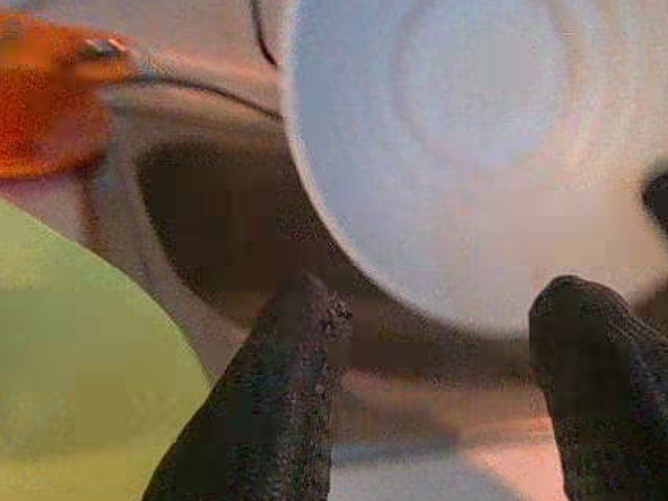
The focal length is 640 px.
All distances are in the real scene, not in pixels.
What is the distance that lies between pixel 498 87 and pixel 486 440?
129mm

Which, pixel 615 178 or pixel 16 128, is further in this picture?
pixel 16 128

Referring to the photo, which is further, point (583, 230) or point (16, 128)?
point (16, 128)

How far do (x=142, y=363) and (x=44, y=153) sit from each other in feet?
0.615

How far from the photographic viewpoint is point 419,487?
0.658 feet

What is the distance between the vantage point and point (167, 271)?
29.4cm

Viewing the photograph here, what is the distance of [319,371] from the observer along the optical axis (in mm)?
79

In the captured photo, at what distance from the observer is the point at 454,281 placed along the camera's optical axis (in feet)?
0.692

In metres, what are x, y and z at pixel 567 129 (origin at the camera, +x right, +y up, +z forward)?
(0.088, 0.045, 0.235)

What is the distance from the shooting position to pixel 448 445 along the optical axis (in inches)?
8.67

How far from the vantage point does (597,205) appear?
0.229 m

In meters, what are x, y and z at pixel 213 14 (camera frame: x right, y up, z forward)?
(-0.103, 0.203, 0.564)

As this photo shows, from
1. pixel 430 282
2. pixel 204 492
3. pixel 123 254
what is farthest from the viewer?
pixel 123 254

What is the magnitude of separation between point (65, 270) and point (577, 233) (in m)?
0.190

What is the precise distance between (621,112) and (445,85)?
6.7 cm

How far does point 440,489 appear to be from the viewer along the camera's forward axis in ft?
0.662

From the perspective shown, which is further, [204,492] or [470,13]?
[470,13]

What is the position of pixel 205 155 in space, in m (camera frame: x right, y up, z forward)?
(-0.094, 0.070, 0.481)

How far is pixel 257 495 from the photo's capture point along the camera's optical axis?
59 mm

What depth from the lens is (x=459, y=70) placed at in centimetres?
22.7

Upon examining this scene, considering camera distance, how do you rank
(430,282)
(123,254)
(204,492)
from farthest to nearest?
1. (123,254)
2. (430,282)
3. (204,492)

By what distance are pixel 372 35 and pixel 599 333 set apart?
15.6cm

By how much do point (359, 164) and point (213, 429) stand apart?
0.493 ft
